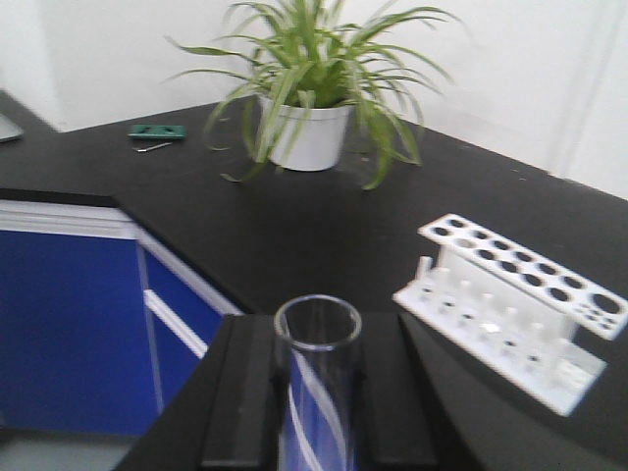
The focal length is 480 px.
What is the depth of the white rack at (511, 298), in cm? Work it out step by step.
Real span ~ 13.6 cm
Edge pixels: (478, 358), (537, 253)
Apparent span = sqrt((537 - 478)**2 + (358 - 253)**2) = 120 px
Depth = focal length * real span / apparent span = 480 * 13.6 / 120 = 54.4 cm
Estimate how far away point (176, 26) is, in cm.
105.2
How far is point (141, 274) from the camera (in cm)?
89.8
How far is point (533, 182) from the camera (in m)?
0.959
